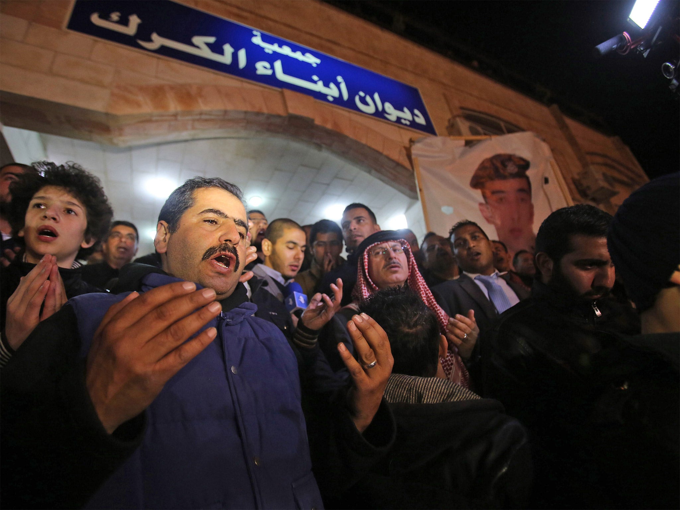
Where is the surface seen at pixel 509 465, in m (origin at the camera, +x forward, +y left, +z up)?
(1.00, -0.53, -0.66)

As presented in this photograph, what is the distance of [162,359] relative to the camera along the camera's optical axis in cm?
70

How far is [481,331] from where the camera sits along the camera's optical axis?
6.64 feet

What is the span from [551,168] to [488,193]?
5.19 feet

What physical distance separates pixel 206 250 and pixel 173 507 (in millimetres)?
786

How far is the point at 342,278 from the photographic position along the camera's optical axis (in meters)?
2.74

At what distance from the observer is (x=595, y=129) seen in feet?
32.5

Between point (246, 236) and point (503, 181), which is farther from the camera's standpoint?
point (503, 181)

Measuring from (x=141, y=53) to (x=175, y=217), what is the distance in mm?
3926

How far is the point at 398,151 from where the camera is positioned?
5242 mm

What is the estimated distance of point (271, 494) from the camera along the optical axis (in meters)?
0.91

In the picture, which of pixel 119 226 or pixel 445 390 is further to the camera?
pixel 119 226

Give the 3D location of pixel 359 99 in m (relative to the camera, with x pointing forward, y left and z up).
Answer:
(5.45, -0.33, 2.64)

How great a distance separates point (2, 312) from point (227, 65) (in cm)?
410

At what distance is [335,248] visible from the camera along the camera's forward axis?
12.0ft

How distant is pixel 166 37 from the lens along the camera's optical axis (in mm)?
4188

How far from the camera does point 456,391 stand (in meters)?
1.18

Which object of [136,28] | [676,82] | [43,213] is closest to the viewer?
[43,213]

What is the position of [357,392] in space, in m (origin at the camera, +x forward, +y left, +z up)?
(1.07, -0.06, -0.46)

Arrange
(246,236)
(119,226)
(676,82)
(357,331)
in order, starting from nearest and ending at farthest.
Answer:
(357,331) < (246,236) < (676,82) < (119,226)

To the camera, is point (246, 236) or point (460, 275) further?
point (460, 275)

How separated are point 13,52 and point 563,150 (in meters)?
10.0

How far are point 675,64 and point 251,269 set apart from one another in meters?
3.90
